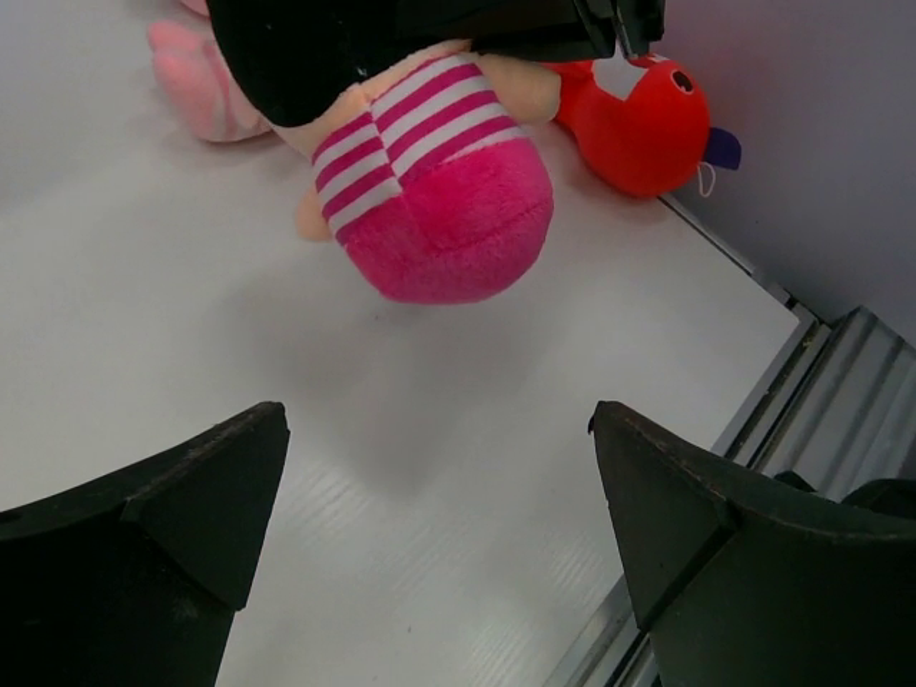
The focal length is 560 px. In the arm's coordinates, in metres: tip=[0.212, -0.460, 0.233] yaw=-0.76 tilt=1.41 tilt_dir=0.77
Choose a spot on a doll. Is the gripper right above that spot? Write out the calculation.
Doll: at (434, 192)
Going straight down, the gripper lands at: (371, 553)
Gap right in the picture ≈ -0.003 m
Gap up in the picture ≈ 0.081 m
Picture right, in the arm's axes = (cos(yaw), sin(yaw)) = (cos(-0.76), sin(-0.76)) = (0.725, -0.689)
Picture up, in the arm's axes = (-sin(yaw), cos(yaw)) = (0.689, 0.725)
Move = gap right × picture right + gap up × picture up = -0.003 × (0.725, -0.689) + 0.081 × (0.689, 0.725) = (0.054, 0.061) m
New position = tip + move = (0.212, -0.460) + (0.054, 0.061) = (0.266, -0.399) m
Length of the move = √(0.054² + 0.061²) = 0.081 m
Lined up (within 0.02 m)? 0.081 ≥ 0.02, so no
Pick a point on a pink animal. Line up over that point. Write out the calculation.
Pink animal: at (195, 79)
Going straight down, the gripper lands at: (371, 553)
Gap right in the picture ≈ -0.146 m
Gap up in the picture ≈ 0.285 m
Picture right, in the arm's axes = (cos(yaw), sin(yaw)) = (cos(-0.76), sin(-0.76)) = (0.725, -0.689)
Picture up, in the arm's axes = (-sin(yaw), cos(yaw)) = (0.689, 0.725)
Move = gap right × picture right + gap up × picture up = -0.146 × (0.725, -0.689) + 0.285 × (0.689, 0.725) = (0.091, 0.307) m
New position = tip + move = (0.212, -0.460) + (0.091, 0.307) = (0.303, -0.153) m
Length of the move = √(0.091² + 0.307²) = 0.320 m
Already lined up (within 0.02 m)? 0.320 ≥ 0.02, so no
